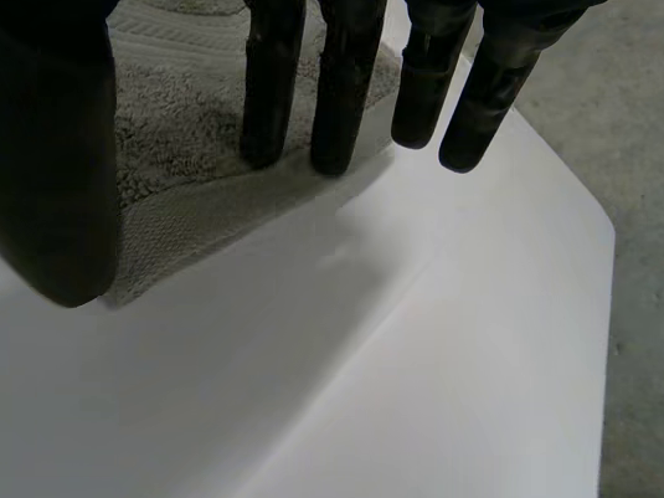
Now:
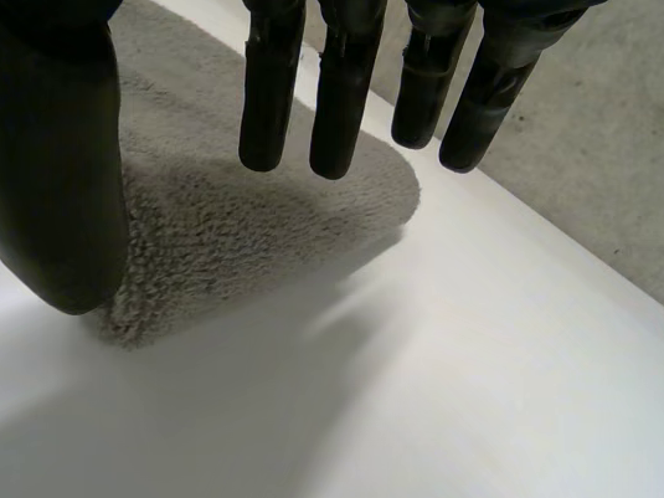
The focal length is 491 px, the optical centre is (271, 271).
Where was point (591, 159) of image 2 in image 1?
out of view
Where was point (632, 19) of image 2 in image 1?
out of view
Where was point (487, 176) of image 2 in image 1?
out of view
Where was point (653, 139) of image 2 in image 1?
out of view
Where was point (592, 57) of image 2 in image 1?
out of view
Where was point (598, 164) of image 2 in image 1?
out of view
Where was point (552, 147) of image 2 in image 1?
out of view
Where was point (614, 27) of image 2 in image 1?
out of view
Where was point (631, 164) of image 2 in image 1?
out of view
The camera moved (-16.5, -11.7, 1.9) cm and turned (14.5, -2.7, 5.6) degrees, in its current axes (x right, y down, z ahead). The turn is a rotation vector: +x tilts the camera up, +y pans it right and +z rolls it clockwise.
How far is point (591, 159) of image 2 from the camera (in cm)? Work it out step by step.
In image 1: out of view, so can't triangulate
Depth ≈ 57.1 cm
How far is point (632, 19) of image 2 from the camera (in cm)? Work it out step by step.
In image 1: out of view, so can't triangulate
Depth ≈ 52.2 cm
